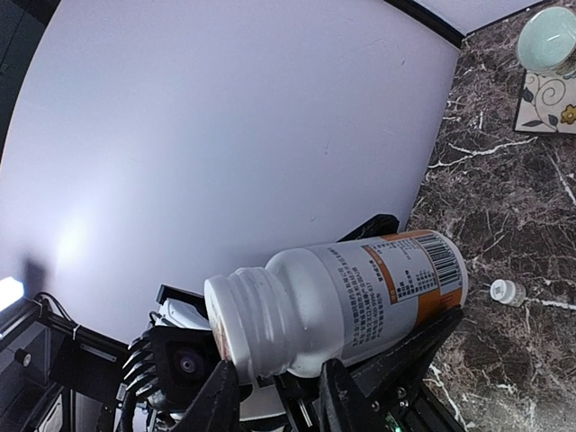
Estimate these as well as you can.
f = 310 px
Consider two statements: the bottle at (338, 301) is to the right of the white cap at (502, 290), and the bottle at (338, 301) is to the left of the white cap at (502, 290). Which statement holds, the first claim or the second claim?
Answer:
the second claim
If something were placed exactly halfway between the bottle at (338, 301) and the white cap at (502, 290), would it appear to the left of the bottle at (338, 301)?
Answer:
no
